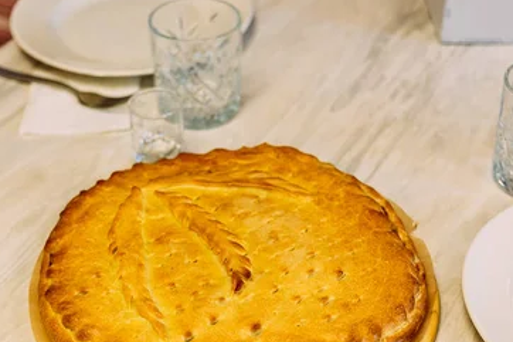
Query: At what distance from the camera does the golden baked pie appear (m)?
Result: 1.02
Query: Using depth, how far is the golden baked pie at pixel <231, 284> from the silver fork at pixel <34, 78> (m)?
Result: 0.41
